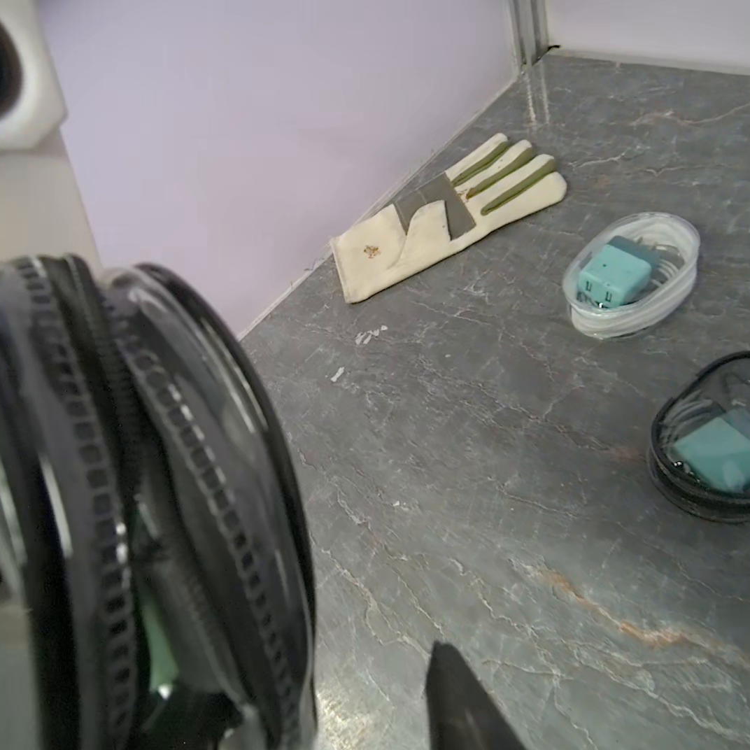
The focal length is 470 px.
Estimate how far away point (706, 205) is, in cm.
40.6
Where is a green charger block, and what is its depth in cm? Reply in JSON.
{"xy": [718, 453], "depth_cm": 28.4}
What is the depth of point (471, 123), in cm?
62.0
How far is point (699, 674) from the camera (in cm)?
26.6
